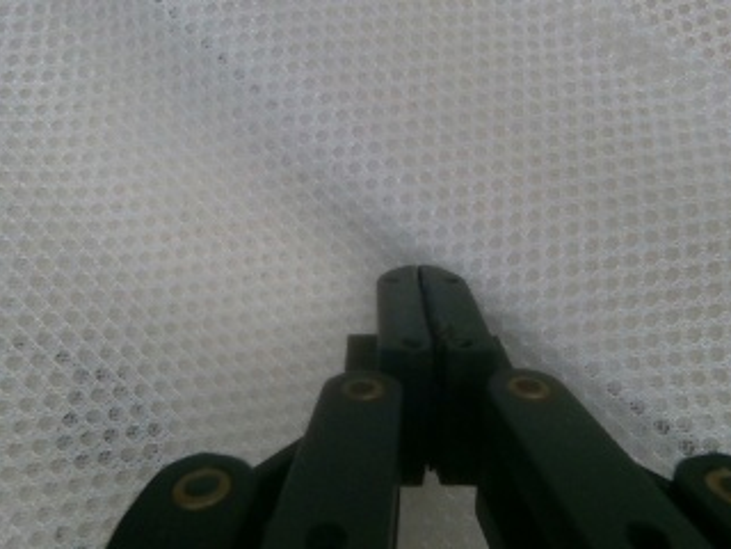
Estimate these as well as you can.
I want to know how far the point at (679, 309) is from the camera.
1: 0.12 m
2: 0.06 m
1
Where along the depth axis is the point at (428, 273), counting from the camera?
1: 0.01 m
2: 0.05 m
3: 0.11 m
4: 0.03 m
3
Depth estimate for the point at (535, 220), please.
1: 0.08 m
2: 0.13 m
2
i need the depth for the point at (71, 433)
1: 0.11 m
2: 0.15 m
1
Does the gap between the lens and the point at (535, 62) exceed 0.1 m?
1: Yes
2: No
1
